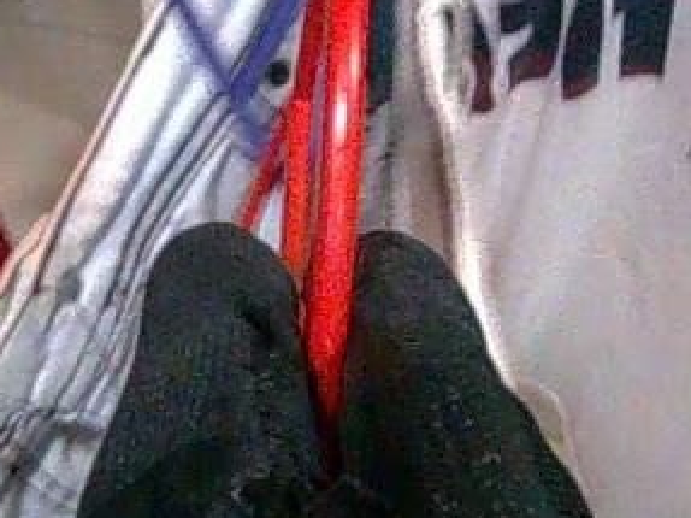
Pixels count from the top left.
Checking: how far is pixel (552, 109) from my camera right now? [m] Looks like 0.496 m.
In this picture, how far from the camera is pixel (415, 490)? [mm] I'd say 66 mm.
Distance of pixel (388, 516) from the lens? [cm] Pixel (388, 516) sits about 6.5 cm away.
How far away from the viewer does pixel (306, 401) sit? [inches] It's roughly 2.9 in from the lens.
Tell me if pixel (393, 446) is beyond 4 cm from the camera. yes
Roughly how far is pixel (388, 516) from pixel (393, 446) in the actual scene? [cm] Best guess: 0.6 cm.
